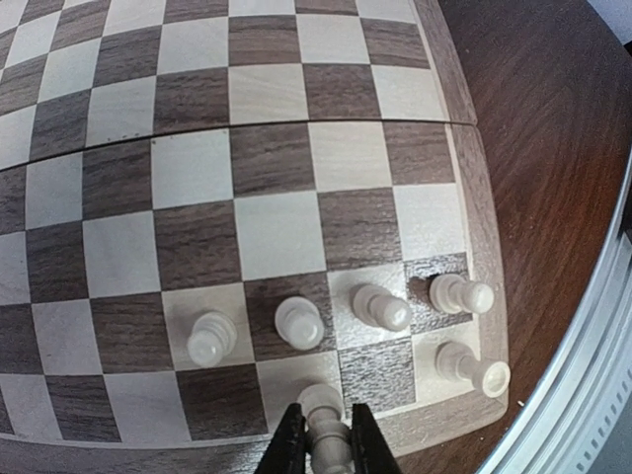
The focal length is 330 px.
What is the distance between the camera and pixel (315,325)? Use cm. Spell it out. nine centimetres
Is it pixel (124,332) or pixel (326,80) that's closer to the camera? pixel (124,332)
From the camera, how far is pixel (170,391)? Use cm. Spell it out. eleven centimetres
